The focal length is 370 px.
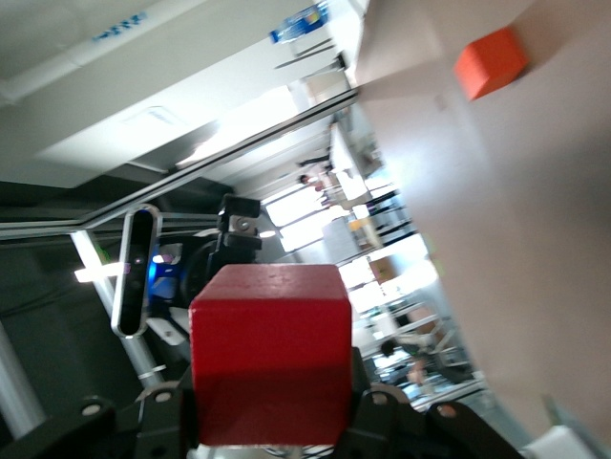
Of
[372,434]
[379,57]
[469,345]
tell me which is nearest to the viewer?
[372,434]

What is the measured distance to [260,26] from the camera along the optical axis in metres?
2.298

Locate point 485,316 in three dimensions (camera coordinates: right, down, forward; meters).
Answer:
(0.455, 0.220, 0.941)

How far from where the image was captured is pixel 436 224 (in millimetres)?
1014

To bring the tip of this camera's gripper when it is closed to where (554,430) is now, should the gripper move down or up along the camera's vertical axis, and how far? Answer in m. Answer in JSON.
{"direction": "down", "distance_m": 0.312}

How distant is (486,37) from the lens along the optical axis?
40.1 centimetres

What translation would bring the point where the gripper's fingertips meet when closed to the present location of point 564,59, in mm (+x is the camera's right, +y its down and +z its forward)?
(251, -220, 179)

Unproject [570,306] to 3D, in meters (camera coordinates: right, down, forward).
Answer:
(0.373, 0.107, 0.520)

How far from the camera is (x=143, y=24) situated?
87.33 inches

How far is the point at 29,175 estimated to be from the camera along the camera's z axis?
2.623m

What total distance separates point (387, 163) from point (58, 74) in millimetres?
2178

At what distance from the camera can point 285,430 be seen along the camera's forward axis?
11.7 centimetres

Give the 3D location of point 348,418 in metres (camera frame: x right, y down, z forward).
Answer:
(0.013, 0.061, 0.120)

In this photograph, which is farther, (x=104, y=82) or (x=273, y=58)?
(x=273, y=58)

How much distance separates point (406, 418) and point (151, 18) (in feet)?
8.786

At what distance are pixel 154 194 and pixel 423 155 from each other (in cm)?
93.3

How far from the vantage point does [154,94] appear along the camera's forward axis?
2.343m

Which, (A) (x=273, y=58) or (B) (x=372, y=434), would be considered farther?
(A) (x=273, y=58)

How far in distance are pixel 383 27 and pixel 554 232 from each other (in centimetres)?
52.7

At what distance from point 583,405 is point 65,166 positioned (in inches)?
126.56

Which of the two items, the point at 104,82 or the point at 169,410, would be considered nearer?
the point at 169,410

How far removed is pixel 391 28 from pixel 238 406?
30.05 inches

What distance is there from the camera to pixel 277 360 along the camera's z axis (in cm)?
11.4

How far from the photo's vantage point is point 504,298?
0.760 meters

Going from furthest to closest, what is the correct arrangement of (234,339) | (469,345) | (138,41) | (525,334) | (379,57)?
(138,41) → (469,345) → (379,57) → (525,334) → (234,339)

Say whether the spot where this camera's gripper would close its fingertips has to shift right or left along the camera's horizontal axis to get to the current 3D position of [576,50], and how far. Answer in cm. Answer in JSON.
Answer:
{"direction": "right", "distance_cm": 24.9}

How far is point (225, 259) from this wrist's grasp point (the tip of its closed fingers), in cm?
15.8
